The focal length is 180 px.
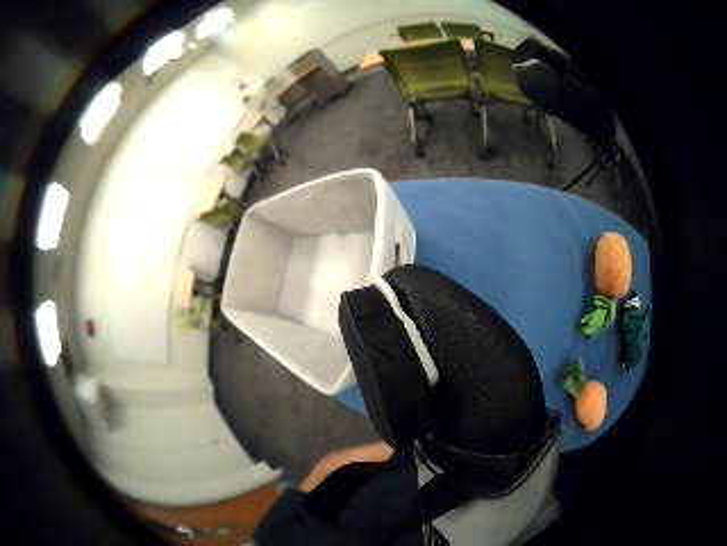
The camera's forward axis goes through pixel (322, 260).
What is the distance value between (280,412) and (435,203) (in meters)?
1.890

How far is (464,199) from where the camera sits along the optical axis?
25.4 centimetres

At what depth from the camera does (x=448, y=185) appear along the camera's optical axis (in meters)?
0.277

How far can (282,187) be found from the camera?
2145 millimetres

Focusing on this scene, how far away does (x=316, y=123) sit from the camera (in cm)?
220.3

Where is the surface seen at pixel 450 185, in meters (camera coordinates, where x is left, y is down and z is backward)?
(-0.246, -0.146, -0.274)

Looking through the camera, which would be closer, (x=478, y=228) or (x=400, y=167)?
(x=478, y=228)

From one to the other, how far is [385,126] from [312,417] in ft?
8.682

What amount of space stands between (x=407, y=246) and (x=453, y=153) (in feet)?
4.205

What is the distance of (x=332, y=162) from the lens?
1687mm

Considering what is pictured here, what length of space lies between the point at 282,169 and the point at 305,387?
103.55 inches

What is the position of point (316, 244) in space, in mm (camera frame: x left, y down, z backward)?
(15, -42, -440)

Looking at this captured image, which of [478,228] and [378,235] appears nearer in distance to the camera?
[378,235]

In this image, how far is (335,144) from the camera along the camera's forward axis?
1.765m

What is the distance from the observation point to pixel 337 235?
40.7cm

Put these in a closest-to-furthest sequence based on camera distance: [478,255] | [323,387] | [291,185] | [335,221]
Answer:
1. [323,387]
2. [478,255]
3. [335,221]
4. [291,185]

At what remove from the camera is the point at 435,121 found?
41.88 inches

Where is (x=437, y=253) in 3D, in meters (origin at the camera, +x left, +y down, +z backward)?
(-0.194, -0.013, -0.267)

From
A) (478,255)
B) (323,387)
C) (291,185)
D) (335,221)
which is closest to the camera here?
(323,387)

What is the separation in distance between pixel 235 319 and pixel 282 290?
0.176m

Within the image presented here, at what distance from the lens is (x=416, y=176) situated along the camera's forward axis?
1.082m

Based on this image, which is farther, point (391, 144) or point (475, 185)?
point (391, 144)

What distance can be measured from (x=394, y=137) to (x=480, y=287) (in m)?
1.614
